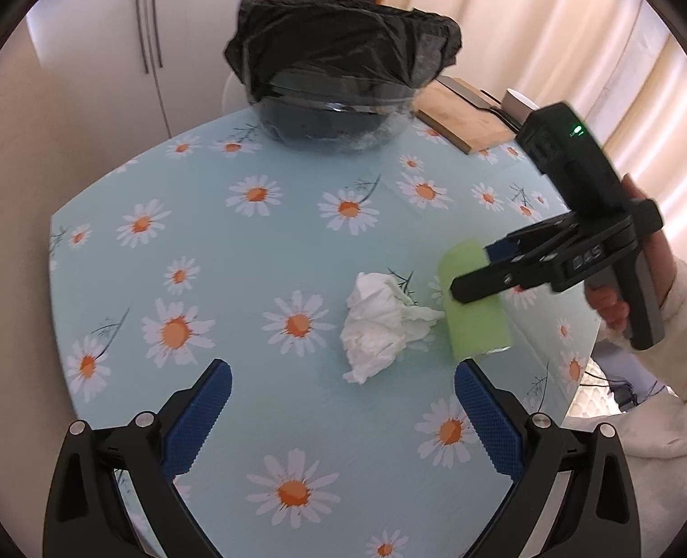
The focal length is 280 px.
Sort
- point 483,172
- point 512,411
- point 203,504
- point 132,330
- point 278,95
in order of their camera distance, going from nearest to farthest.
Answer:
1. point 512,411
2. point 203,504
3. point 132,330
4. point 278,95
5. point 483,172

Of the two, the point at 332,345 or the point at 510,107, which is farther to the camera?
the point at 510,107

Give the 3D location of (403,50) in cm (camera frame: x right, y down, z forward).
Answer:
(5.5, -20.9, 18.5)

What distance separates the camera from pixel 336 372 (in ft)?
0.669

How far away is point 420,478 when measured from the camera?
171mm

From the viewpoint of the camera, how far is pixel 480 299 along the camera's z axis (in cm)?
16.3

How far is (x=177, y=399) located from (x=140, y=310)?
0.172 metres

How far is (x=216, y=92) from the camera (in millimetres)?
1001

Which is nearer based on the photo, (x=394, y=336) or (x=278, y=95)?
(x=394, y=336)

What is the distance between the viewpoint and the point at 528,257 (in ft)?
0.438

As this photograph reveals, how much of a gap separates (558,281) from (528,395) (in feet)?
0.539

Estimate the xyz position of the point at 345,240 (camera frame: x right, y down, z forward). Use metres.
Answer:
(0.002, -0.036, 0.262)

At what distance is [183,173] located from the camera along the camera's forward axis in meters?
0.277

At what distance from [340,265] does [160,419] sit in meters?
0.200

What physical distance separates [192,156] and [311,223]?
0.634ft

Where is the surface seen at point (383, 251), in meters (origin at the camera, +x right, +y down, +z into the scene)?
(0.039, -0.027, 0.264)

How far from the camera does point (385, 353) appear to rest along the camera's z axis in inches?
6.93

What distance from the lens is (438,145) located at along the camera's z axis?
37.9cm

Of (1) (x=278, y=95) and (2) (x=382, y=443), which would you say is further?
(1) (x=278, y=95)

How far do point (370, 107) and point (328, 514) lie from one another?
14.66 inches

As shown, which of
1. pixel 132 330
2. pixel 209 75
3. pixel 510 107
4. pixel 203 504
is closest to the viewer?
pixel 203 504

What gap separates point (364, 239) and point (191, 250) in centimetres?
16.7

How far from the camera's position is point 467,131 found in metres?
0.397
